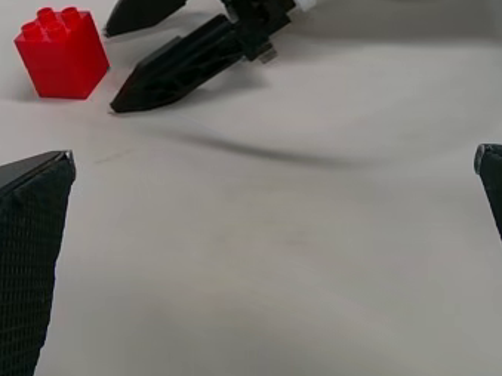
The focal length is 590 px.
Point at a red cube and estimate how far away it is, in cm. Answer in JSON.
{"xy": [62, 52], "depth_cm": 30.3}
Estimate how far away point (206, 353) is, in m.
0.195
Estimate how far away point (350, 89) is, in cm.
28.9
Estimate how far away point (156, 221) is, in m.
0.245
